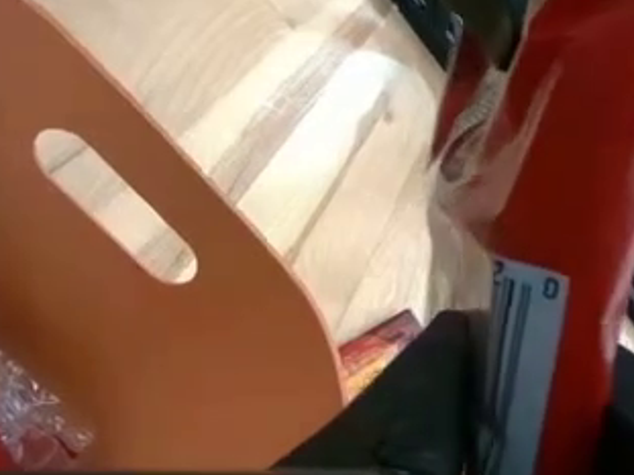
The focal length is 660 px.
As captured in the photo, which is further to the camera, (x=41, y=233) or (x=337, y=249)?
(x=337, y=249)

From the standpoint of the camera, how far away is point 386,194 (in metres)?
0.49

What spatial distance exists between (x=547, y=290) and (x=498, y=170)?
0.059 feet

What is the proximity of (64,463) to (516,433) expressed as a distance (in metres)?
0.20

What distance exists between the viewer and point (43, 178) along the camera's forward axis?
21.3 cm

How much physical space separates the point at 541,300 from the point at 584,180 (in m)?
0.01

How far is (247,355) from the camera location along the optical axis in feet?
0.72

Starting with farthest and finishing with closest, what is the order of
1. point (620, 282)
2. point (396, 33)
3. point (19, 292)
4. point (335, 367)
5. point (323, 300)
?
point (396, 33) > point (323, 300) > point (19, 292) > point (335, 367) > point (620, 282)

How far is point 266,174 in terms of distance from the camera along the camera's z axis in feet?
1.34

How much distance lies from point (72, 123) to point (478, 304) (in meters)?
0.15

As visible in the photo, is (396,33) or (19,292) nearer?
(19,292)

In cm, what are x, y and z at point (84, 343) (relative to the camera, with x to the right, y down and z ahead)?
(-7.7, 3.6, 24.1)

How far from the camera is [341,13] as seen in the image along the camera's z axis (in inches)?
21.85

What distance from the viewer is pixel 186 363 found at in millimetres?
232

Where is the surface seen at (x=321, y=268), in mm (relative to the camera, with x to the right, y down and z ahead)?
(4, 18, 406)

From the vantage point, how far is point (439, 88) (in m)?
0.63

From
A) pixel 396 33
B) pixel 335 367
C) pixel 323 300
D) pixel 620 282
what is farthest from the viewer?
pixel 396 33

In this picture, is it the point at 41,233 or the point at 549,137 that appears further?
the point at 41,233

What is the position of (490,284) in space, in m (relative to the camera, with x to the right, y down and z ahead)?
(0.021, 0.006, 0.077)

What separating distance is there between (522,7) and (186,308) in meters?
0.16

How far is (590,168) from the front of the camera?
6.8 cm

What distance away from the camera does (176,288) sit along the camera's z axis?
0.724ft
